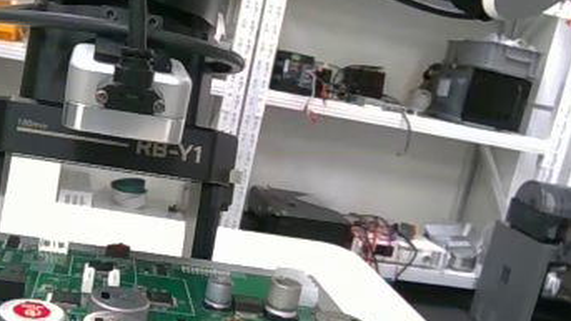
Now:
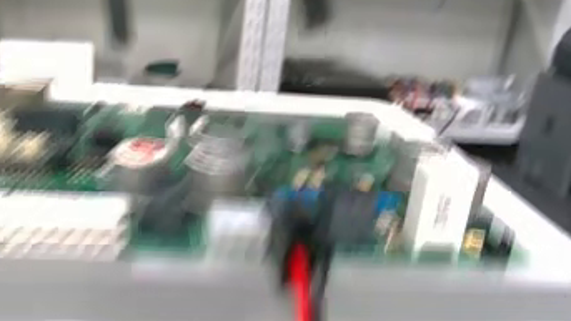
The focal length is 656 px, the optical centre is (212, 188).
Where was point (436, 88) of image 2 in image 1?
[397, 229]
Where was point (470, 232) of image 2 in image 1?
out of view
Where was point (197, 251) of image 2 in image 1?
out of view
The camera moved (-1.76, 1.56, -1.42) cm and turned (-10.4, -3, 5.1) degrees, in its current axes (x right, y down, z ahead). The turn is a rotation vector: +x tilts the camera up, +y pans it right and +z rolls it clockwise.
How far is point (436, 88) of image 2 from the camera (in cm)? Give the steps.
In image 1: (397, 229)
Lens distortion: small
With the camera's turn undone = (397, 229) rotated by (10.4, 3, -5.1) degrees = (434, 91)
Shift in y = 91 - 88 = 3 px, too small to triangulate
Estimated depth: about 299.8 cm
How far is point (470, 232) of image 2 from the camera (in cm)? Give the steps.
In image 1: out of view, so can't triangulate
Estimated depth: about 19.9 cm
